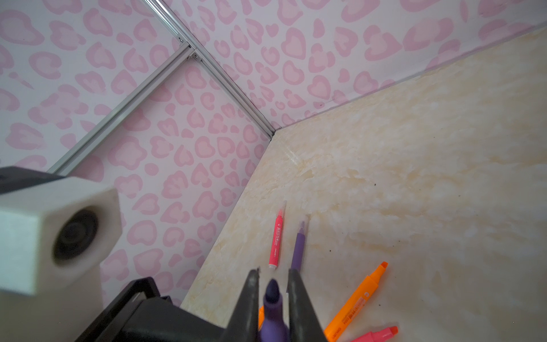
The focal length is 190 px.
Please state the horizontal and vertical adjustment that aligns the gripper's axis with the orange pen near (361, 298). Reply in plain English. To line the gripper up with the orange pen near (361, 298), it should move 10.8 centimetres right and 14.0 centimetres down.
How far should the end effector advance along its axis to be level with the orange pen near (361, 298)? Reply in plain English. The orange pen near (361, 298) lies ahead of the gripper tips, along the gripper axis, by 7.6 centimetres.
